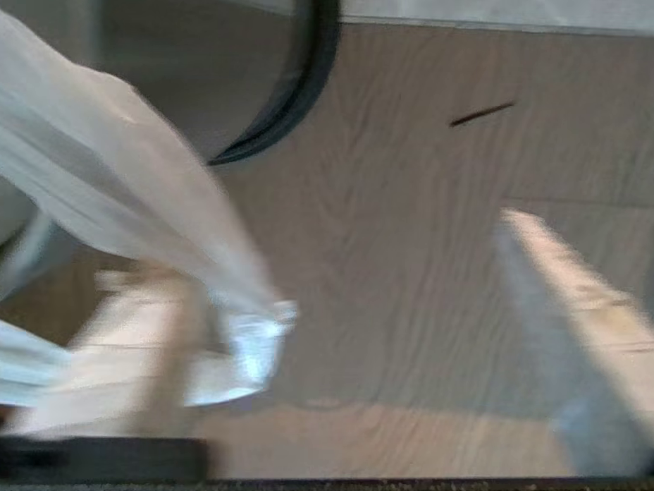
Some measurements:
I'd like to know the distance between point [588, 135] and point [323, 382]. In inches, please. 14.1 inches.
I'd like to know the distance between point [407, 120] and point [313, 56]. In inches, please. 3.8 inches.
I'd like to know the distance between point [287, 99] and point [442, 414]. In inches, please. 14.9 inches.
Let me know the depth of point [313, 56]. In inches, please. 14.8 inches.
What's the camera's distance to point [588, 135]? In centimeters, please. 40.0 centimeters.
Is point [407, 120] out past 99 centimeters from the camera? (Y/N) N.
